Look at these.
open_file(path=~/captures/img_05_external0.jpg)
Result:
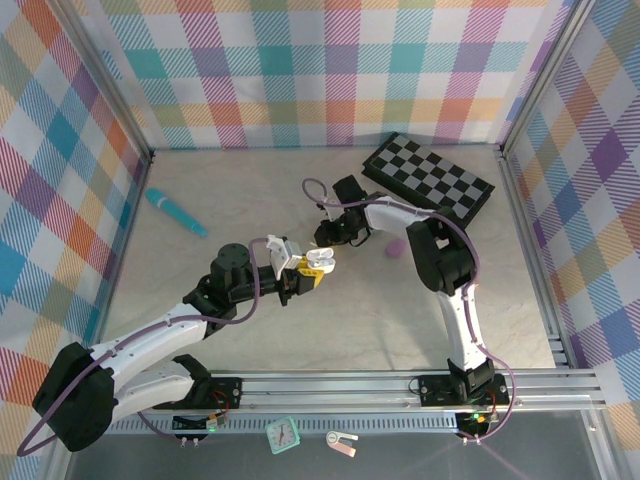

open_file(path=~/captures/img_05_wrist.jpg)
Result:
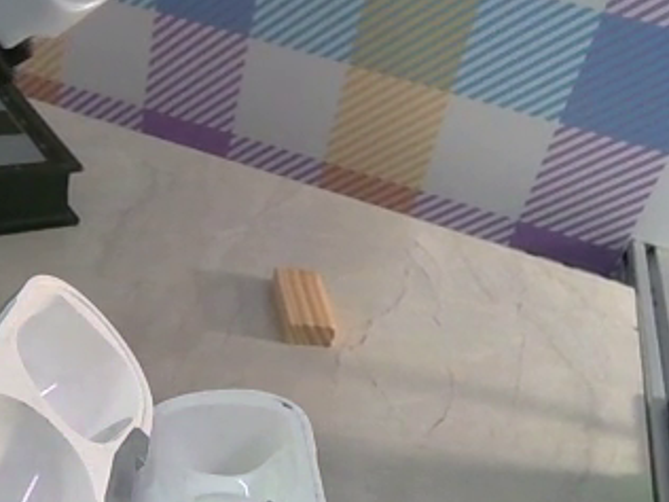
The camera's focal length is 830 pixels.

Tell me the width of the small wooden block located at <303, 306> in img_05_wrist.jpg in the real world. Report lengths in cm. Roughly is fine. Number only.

3

